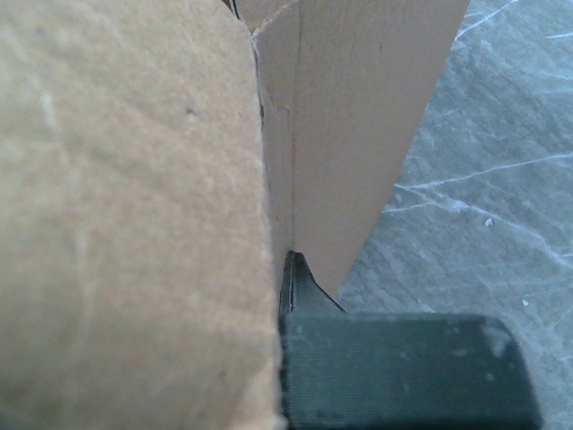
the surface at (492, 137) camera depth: 38.7 centimetres
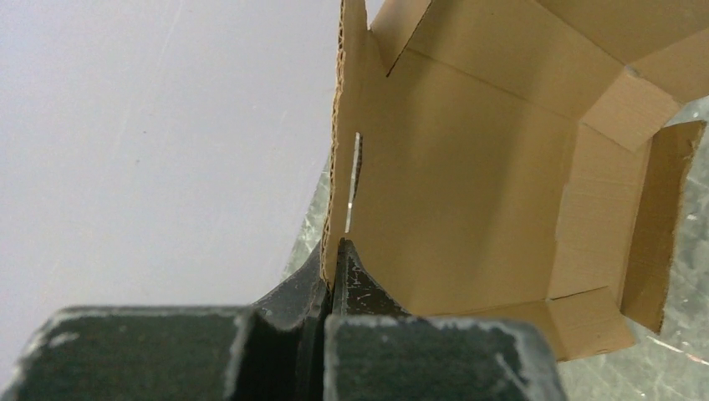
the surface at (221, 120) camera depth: 50.2 centimetres
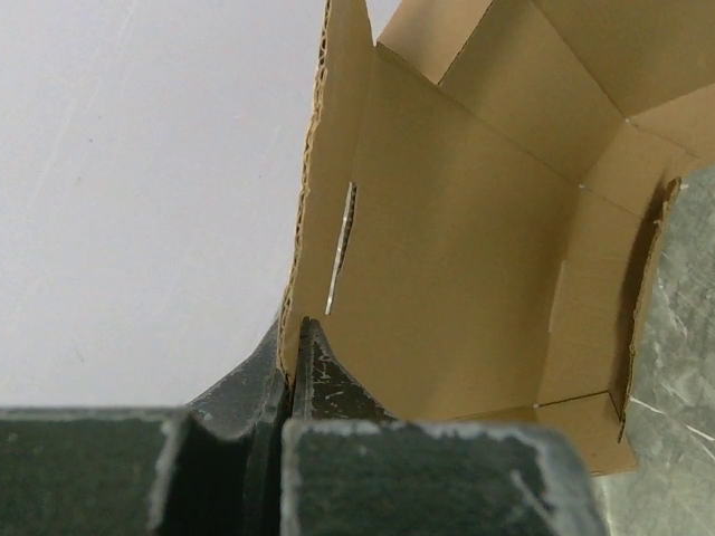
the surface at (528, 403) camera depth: 37.1 centimetres
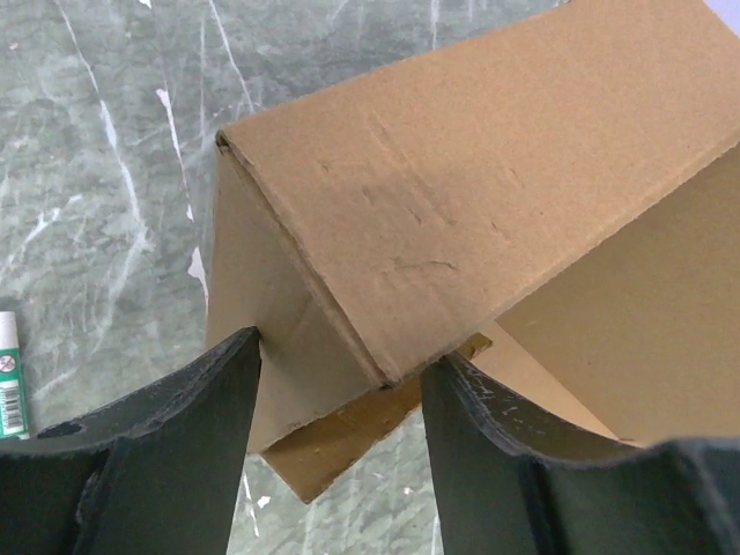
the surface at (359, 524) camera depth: 35.7 centimetres
